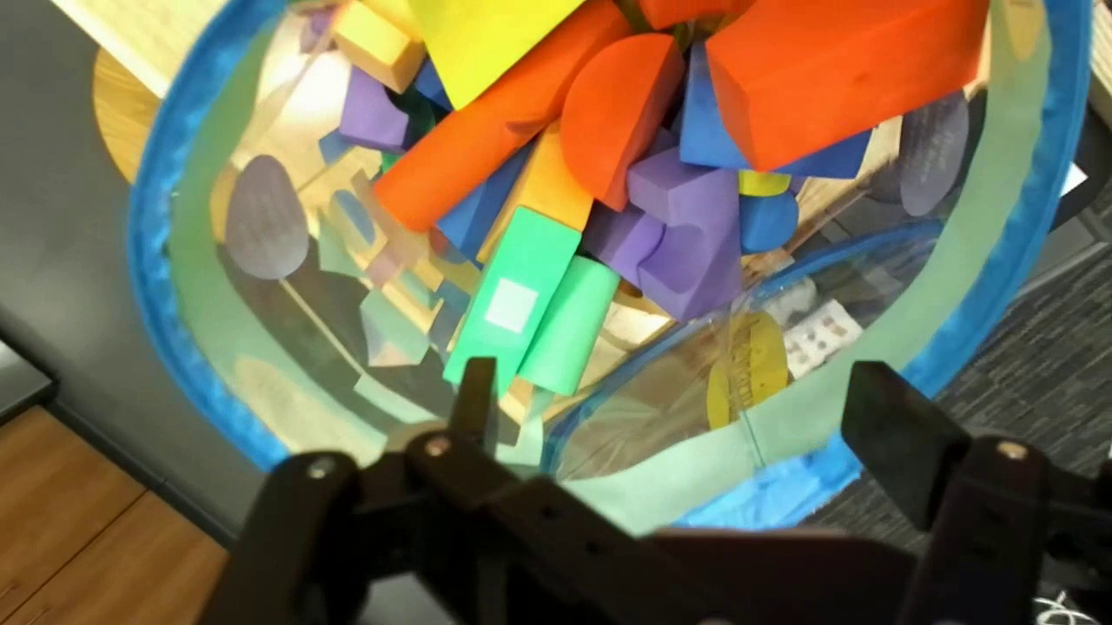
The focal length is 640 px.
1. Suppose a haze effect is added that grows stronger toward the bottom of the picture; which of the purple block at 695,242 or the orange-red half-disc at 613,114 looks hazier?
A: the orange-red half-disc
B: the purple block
B
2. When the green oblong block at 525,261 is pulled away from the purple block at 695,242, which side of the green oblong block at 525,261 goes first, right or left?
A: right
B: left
B
